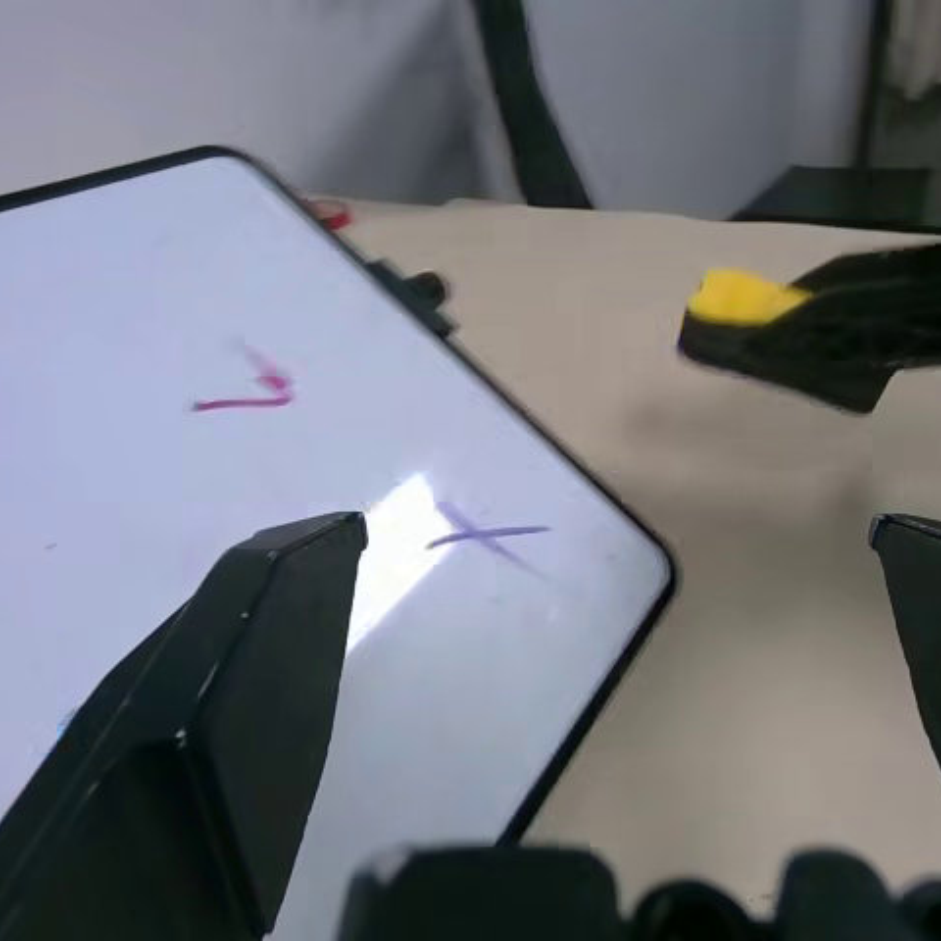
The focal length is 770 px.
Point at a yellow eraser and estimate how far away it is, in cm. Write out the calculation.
Position in the image: (736, 298)
Opposite edges: (693, 297), (810, 297)
Size in pixels = 810 − 693 = 117 px
True size ≈ 3.5 cm
Distance = focal length × true size / size in pixels = 770 × 3.5 / 117 = 23.0 cm
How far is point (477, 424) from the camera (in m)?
0.232
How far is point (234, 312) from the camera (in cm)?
21.0
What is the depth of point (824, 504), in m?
0.291
